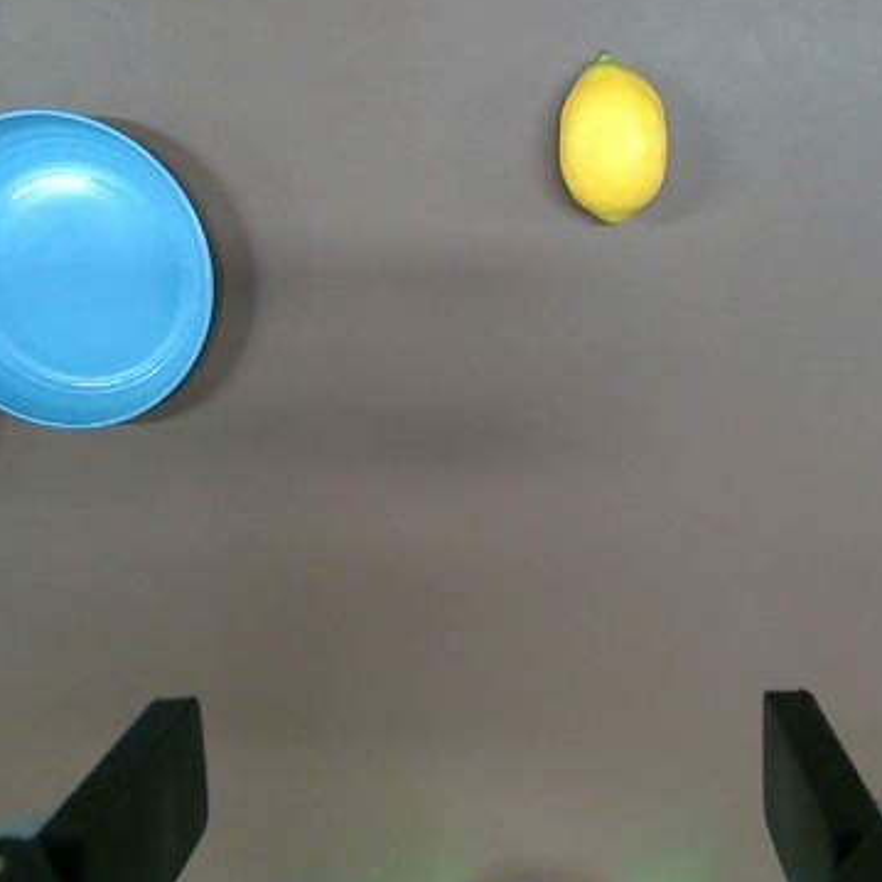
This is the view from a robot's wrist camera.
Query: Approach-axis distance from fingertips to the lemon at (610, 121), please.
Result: 36.7 cm.
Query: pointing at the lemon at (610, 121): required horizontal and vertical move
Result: 4.8 cm right, 14.7 cm up.
